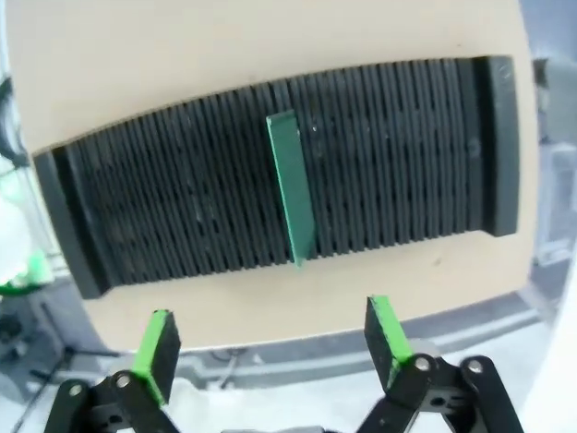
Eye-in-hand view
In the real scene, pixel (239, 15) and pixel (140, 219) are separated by 22.3 cm, point to point.
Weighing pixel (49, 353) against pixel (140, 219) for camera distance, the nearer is pixel (140, 219).
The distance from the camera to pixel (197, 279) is 35.8 cm.
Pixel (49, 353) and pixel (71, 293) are 58.6 cm apart.
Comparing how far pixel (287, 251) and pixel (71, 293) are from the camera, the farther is pixel (71, 293).
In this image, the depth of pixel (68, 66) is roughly 28.4 cm.
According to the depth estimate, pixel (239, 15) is 27.2 cm from the camera.
